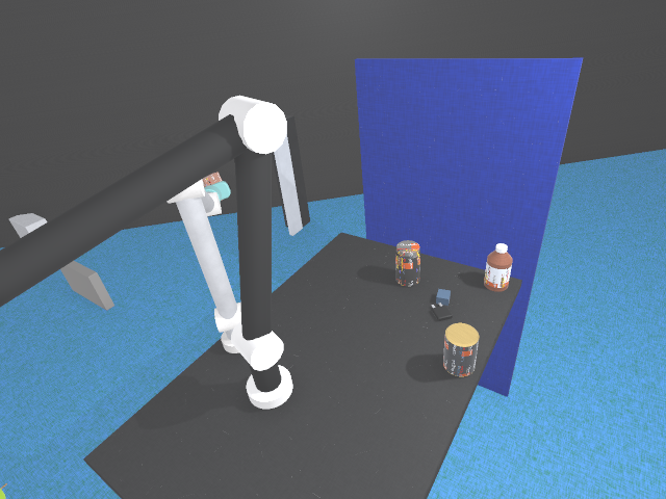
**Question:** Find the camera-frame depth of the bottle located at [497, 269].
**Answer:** 114 centimetres

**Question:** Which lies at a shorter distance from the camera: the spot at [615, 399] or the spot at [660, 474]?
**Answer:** the spot at [660, 474]

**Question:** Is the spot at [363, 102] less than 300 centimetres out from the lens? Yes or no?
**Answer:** yes

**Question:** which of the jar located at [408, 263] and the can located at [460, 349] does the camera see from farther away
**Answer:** the jar

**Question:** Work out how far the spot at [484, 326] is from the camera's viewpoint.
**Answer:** 108 centimetres

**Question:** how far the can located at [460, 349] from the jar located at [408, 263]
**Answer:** 35 centimetres

